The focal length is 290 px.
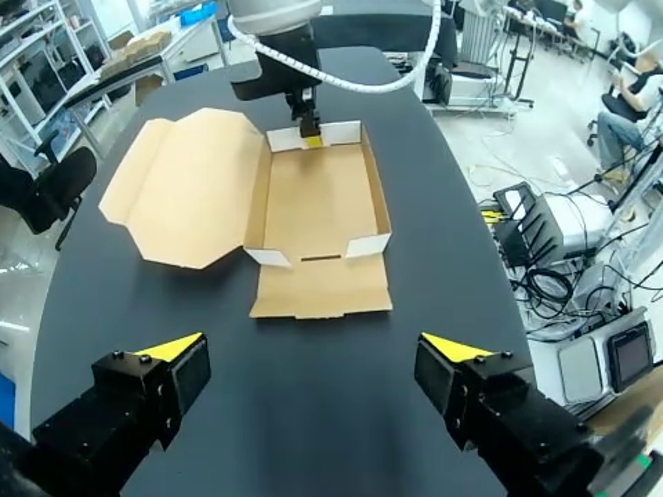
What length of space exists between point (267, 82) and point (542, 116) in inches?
92.76

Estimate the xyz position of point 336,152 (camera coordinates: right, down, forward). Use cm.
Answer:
(0.8, -14.3, 41.9)

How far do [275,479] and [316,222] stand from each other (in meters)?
0.295

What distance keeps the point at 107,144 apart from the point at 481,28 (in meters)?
3.097

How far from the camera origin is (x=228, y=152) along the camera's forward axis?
356mm

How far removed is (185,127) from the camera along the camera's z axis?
0.349 m

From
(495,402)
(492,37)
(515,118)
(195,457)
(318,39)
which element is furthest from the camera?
(515,118)

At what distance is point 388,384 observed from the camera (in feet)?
0.831

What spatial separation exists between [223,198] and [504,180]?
1.500 meters

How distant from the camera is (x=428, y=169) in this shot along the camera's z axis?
393 mm

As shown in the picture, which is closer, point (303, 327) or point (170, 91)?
point (303, 327)

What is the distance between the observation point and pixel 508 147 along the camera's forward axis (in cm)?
146.9

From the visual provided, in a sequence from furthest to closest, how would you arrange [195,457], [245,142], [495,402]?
[245,142]
[195,457]
[495,402]

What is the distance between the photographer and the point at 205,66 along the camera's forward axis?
1.821 m

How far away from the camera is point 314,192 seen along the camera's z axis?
0.384 metres

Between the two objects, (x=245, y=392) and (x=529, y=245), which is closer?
(x=245, y=392)

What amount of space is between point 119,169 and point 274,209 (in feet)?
0.689

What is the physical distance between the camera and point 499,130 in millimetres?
1552

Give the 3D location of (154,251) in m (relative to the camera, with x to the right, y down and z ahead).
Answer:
(-0.177, 0.005, 0.253)

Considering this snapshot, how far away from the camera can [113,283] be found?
13.03 inches

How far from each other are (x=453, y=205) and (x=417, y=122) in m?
0.188

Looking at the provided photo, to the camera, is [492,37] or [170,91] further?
[492,37]

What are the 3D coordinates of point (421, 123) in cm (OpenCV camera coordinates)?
(15.9, -21.3, 45.1)
